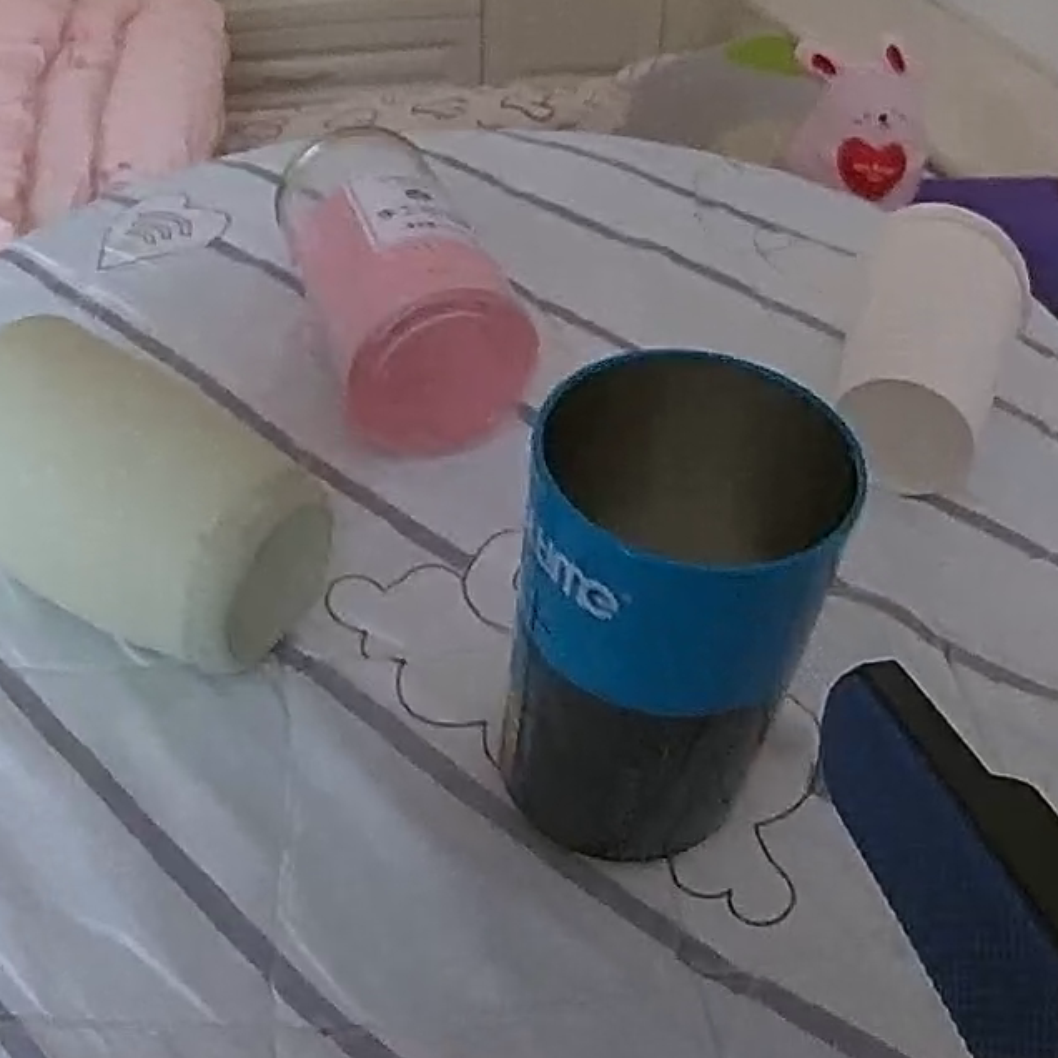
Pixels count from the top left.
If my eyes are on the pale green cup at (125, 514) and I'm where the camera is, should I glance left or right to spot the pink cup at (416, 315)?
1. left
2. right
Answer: 2
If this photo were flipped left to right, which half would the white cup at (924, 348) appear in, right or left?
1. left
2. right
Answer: 1
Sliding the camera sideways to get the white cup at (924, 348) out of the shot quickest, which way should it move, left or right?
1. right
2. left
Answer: 2
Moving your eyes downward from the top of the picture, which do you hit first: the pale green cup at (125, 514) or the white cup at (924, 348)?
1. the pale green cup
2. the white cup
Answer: 2
